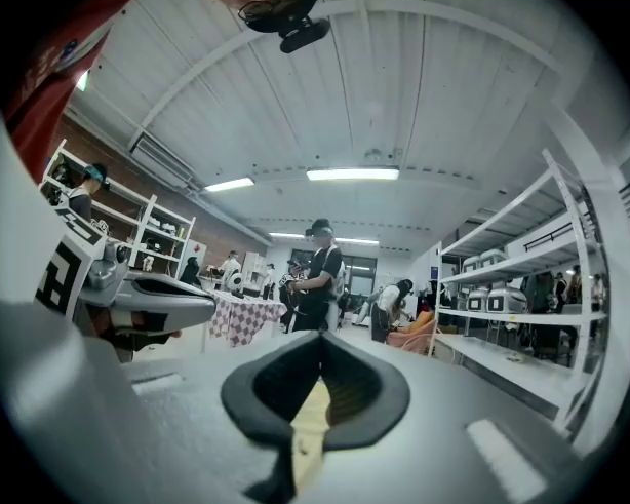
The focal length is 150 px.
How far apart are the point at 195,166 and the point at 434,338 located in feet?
17.73

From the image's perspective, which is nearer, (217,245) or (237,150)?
(237,150)

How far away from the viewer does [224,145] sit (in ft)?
6.80

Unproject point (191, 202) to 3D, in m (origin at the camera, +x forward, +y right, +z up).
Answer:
(3.477, -3.361, 1.338)

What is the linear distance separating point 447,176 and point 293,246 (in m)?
5.12

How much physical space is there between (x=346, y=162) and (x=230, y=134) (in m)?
1.85

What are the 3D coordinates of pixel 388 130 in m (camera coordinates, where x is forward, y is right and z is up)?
(1.471, 0.871, 1.474)

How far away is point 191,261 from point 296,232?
3.12m

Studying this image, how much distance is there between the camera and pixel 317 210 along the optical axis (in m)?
3.82

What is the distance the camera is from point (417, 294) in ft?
15.17

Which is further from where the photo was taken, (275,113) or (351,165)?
(351,165)

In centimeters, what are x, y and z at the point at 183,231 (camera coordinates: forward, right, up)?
(285.8, -294.8, 46.4)

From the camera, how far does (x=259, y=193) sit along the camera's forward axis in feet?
11.39

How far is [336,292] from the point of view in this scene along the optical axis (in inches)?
59.30

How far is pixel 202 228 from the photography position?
12.674ft

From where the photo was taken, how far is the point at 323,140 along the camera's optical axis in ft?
6.04

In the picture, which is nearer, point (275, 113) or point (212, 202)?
point (275, 113)

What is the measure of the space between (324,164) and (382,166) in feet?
3.21

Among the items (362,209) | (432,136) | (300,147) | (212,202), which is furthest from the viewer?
(212,202)

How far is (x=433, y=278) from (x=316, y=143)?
5552 mm

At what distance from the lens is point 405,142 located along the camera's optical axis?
1.54m

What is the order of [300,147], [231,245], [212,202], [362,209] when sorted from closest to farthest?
[300,147] < [362,209] < [212,202] < [231,245]

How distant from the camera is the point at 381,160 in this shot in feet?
6.39
